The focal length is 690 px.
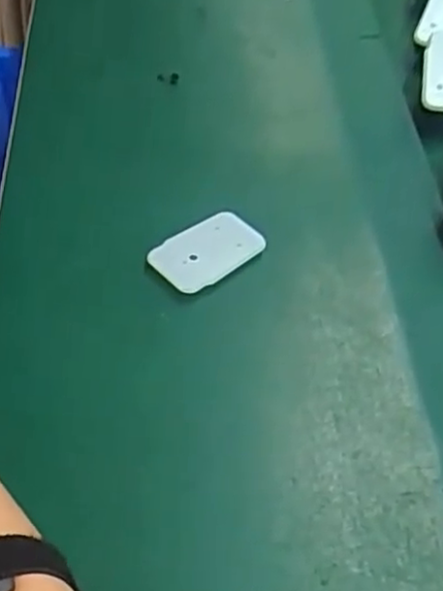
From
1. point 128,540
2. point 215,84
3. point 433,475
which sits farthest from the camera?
point 215,84

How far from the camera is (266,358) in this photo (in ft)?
1.275

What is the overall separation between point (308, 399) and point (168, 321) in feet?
0.308

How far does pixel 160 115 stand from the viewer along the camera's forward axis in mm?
529

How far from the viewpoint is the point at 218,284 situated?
423 millimetres

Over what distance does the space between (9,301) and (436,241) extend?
27.3 centimetres

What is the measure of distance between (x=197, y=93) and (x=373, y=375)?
27.8 centimetres

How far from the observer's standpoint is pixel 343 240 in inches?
18.31

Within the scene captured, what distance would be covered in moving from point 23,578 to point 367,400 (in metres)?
0.216

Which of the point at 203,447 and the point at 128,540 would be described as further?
the point at 203,447

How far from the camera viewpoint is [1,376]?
374 millimetres

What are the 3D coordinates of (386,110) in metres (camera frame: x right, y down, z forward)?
(0.119, -0.132, 0.557)

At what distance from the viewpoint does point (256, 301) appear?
1.375 ft

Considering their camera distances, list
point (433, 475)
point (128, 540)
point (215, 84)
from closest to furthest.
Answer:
point (128, 540) < point (433, 475) < point (215, 84)

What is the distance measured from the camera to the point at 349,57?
1.968 ft

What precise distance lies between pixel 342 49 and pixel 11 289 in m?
0.337

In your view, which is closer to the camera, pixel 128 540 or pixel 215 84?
pixel 128 540

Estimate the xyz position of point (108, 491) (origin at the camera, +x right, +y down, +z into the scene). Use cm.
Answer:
(-5.6, 9.7, 33.0)

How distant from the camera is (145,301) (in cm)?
41.9

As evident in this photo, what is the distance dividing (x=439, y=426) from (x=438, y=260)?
13.0cm

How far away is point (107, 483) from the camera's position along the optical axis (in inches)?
13.08

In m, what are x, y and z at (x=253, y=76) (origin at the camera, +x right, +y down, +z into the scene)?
(0.022, -0.163, 0.573)
